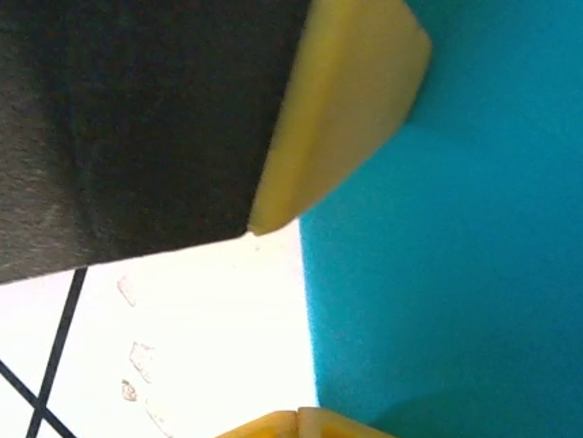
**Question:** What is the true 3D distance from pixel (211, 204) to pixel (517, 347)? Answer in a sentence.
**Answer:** The distance is about 2.2 in.

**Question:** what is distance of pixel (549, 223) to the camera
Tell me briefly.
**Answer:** Depth: 3.2 in.

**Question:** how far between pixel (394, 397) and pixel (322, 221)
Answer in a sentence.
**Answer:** The distance is about 1.4 in.

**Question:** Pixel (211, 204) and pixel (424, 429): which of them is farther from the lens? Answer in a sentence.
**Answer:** Pixel (424, 429), it's more distant.

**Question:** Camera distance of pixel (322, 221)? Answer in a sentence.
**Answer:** I'd say 4.0 in.

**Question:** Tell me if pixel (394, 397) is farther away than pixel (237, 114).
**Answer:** yes

